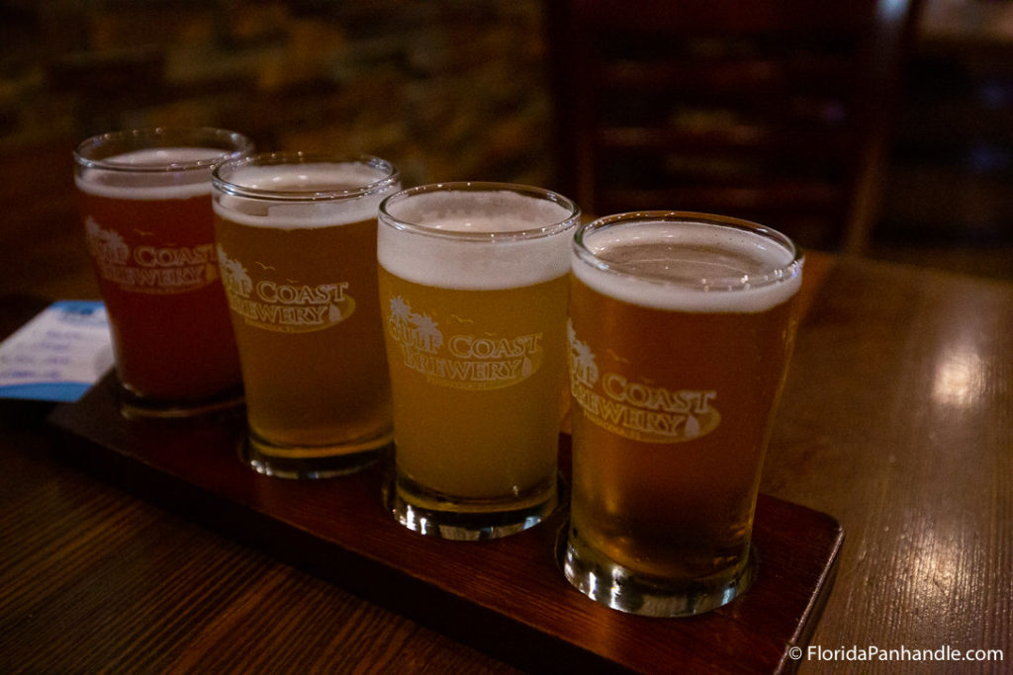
I need to know which is nearer the camera, the reddish beer in glass seen at (161, 266) or the glass base seen at (642, 588). Tell me briefly.
Answer: It looks like the glass base is nearer.
what depth is the beer glass seen at (673, 403) at
In meters, please. Tell me briefly.
Answer: That's 0.312m.
Tell me how far into the scene the spot at pixel (930, 389) sits, measured from the camera. In meters, please. Tell me briefly.
Answer: The spot at pixel (930, 389) sits about 0.473m away.
Would you say the white foam head seen at (687, 266) lies more than 0.7m from where the camera is? (yes/no)
Answer: No.
Please estimate how far the white foam head seen at (687, 266) lies from the spot at pixel (454, 206). In meters, please. Tell me briefly.
Answer: It's about 0.083m.
Is the spot at pixel (454, 206) less than 0.25m out from the lens? (yes/no)
Answer: No.
